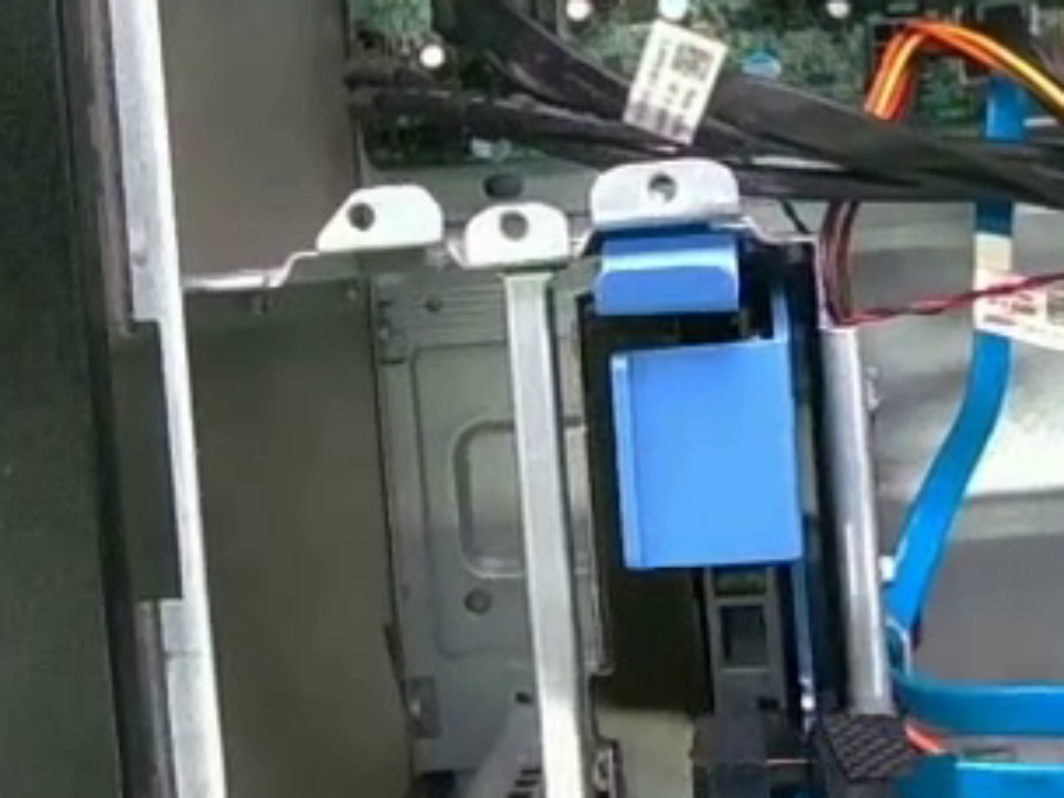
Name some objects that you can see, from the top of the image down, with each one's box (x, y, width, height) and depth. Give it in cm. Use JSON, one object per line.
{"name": "yellow cable", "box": [864, 32, 60, 87], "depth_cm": 26.5}
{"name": "blue plastic latch", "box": [595, 234, 210, 336], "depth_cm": 16.5}

